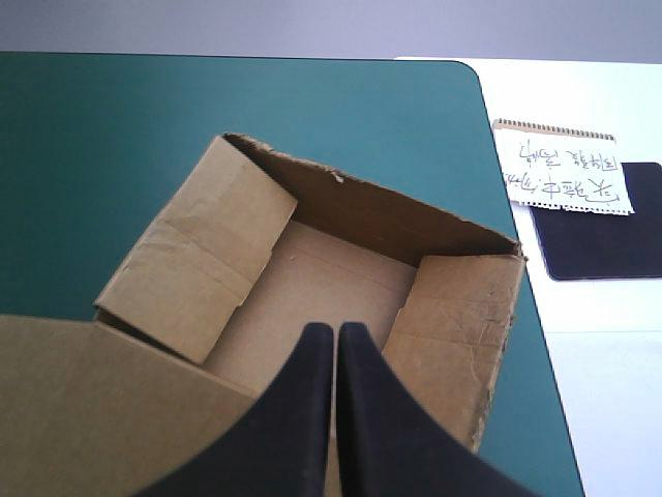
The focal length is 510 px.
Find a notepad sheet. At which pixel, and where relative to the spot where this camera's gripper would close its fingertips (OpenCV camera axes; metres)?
(565, 171), offset (0.301, -0.100, 0.538)

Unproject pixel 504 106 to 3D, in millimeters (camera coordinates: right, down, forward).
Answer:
(236, -160, 695)

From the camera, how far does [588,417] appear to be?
513mm

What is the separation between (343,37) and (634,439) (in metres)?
0.559

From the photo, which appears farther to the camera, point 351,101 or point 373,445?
point 351,101

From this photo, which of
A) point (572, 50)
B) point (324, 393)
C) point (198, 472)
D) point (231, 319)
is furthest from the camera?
point (572, 50)

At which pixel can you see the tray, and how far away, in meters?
(340, 280), 0.515 meters

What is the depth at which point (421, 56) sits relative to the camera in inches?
26.55

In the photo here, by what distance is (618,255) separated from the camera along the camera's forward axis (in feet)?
1.992

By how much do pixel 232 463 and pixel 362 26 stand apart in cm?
68.6

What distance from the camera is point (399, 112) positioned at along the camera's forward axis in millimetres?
618

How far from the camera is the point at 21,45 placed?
608 millimetres

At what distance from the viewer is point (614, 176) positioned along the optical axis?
0.663 m

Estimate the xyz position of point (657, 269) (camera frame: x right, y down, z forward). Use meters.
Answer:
(0.382, 0.053, 0.602)

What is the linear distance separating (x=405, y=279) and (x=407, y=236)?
72mm

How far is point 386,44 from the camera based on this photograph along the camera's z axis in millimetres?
675

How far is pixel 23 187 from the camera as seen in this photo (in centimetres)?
53.1

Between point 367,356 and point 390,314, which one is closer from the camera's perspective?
point 367,356

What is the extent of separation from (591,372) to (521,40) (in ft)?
1.430
